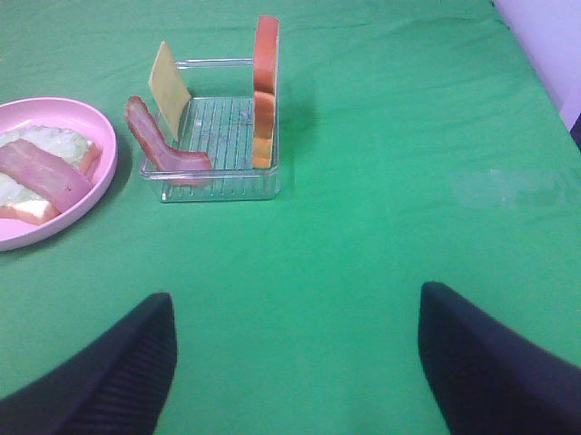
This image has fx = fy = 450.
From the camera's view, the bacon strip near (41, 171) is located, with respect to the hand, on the left.
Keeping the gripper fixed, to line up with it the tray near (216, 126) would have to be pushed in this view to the right.
